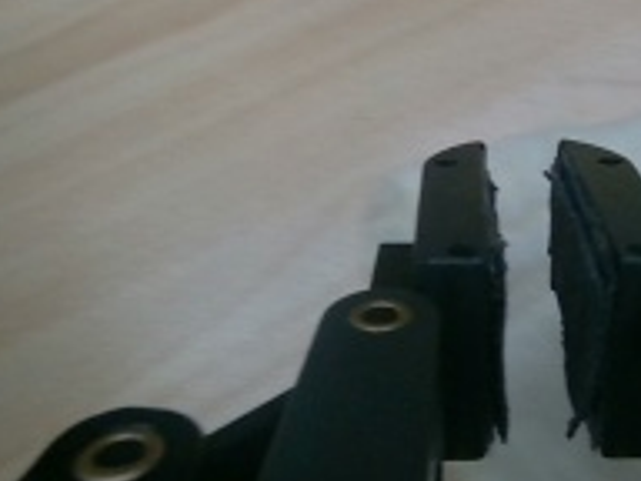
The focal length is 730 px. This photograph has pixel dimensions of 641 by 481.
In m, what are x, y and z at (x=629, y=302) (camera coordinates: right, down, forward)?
(0.034, 0.007, 0.075)

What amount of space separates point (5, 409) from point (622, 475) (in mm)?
112

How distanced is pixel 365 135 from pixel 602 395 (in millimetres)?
83

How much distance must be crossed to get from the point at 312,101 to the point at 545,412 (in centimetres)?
7.9

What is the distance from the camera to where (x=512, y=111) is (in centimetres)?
14.2

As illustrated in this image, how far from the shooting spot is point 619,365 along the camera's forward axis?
0.078 meters

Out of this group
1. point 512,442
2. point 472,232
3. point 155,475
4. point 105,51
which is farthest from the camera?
point 105,51

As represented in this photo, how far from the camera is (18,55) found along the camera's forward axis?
0.180 metres

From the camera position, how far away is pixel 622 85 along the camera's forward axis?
0.450ft

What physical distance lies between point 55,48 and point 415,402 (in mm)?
145

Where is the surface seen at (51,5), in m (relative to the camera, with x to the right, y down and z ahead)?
(-0.061, -0.055, 0.184)

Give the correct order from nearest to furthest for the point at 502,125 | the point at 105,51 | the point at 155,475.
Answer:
the point at 155,475, the point at 502,125, the point at 105,51

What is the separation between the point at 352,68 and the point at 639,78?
6.0 centimetres

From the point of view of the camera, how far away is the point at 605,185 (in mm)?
91

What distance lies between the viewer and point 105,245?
6.11 inches

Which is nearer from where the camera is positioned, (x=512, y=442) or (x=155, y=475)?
(x=155, y=475)

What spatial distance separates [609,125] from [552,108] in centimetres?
1.2

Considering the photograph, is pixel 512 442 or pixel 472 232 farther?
pixel 512 442

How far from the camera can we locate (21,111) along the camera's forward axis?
0.569ft

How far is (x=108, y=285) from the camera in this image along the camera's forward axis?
15.2 centimetres

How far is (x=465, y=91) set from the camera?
0.146m

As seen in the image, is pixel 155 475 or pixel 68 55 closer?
pixel 155 475

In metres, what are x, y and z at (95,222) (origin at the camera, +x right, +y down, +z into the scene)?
(-0.044, -0.004, 0.158)
